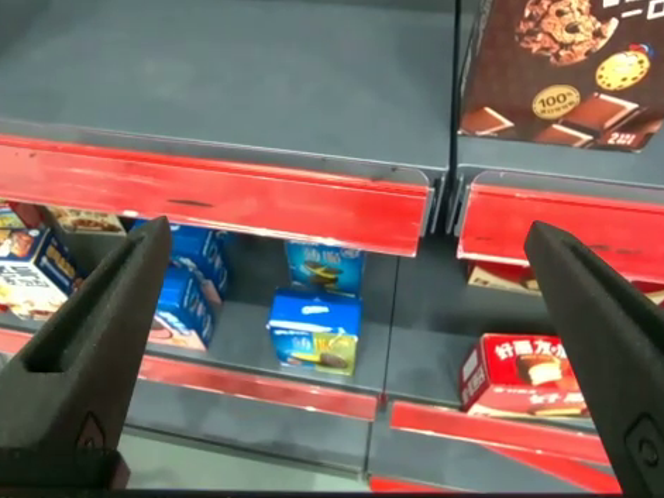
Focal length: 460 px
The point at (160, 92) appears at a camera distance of 254 mm.
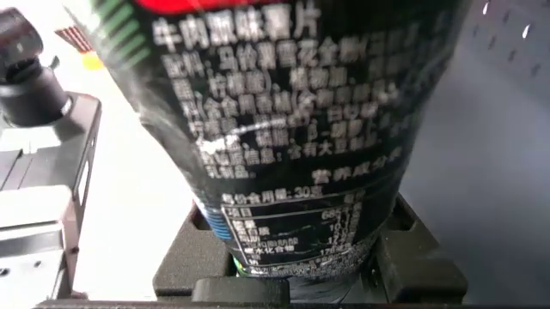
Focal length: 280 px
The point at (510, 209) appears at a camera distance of 175 mm.
